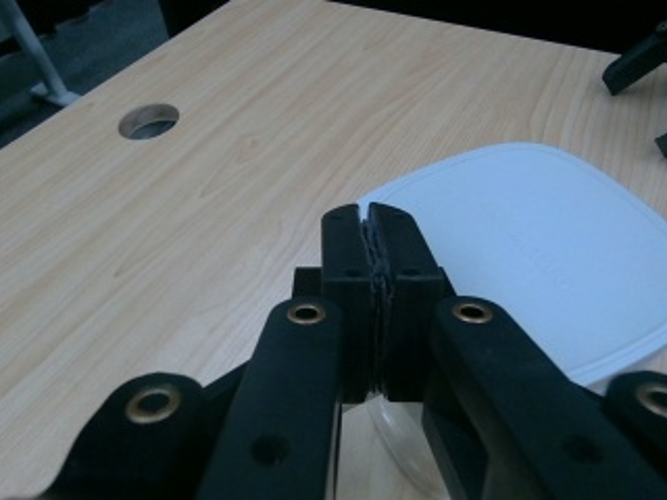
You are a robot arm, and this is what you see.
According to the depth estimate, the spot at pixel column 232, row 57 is 421 mm from the camera.
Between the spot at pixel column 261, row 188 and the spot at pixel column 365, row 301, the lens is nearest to the spot at pixel column 365, row 301.
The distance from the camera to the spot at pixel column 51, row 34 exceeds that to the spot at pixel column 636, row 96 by 1343 mm.
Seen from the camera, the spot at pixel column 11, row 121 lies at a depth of 1490 mm.
